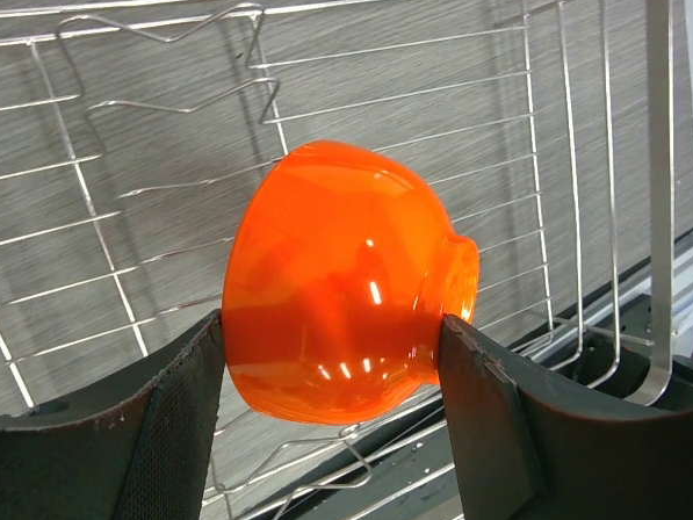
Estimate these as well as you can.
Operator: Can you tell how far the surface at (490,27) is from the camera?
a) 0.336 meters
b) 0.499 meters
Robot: a) 0.336 meters
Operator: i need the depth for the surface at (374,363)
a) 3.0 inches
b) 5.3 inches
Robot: b) 5.3 inches
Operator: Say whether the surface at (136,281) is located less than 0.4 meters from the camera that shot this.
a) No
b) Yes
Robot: b) Yes
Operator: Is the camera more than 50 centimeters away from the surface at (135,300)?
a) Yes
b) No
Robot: b) No
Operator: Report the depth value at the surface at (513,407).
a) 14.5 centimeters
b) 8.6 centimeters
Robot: b) 8.6 centimeters
